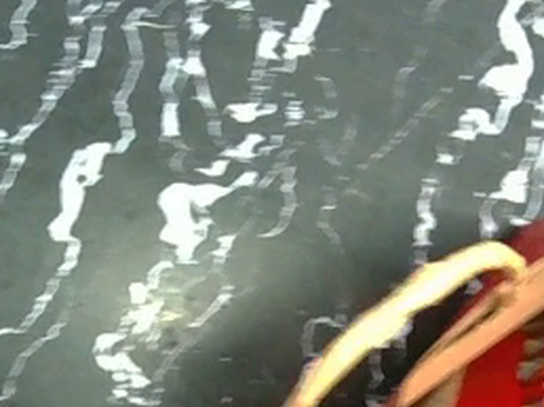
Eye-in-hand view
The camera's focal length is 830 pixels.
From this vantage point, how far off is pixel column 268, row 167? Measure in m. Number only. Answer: 0.432
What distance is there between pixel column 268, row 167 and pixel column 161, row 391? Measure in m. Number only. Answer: 0.125
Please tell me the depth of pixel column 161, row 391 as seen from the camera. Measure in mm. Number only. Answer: 397
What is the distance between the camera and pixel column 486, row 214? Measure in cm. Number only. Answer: 46.1
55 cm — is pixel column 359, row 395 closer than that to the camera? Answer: yes
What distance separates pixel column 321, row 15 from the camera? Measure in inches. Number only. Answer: 17.9
